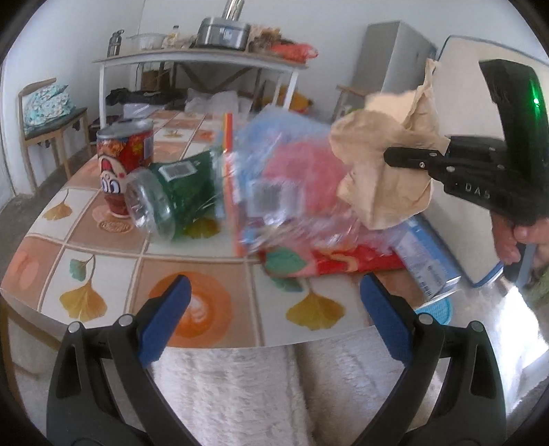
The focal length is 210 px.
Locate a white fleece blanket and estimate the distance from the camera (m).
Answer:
(241, 388), 0.125 m

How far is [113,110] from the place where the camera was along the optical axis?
53.00 inches

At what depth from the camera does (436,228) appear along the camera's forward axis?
1.349 meters

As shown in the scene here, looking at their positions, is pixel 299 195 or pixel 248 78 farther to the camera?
pixel 248 78

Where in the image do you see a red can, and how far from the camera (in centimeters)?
(125, 161), 16.3 centimeters

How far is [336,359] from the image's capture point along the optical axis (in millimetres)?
168

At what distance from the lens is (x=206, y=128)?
0.493 meters

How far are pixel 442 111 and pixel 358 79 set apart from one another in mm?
1042

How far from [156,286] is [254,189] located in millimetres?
117

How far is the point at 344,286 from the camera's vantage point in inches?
7.76

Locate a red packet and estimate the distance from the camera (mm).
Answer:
[330,261], 213 mm

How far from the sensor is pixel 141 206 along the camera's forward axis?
0.564ft

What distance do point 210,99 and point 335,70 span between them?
1588mm

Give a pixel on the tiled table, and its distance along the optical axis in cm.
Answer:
[103,261], 15.1 cm

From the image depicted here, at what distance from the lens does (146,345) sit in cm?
5.8

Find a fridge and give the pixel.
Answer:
(389, 57)

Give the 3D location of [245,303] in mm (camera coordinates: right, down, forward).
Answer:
(-24, 66, 164)

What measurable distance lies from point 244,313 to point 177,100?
1531mm

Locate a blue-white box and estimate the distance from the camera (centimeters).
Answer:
(427,261), 20.4 centimeters

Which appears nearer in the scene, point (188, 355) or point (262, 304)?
point (188, 355)

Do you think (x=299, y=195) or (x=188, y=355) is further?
(x=299, y=195)

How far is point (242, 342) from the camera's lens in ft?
0.452

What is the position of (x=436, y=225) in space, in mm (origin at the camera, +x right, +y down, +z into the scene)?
(1312, 28, 1359)
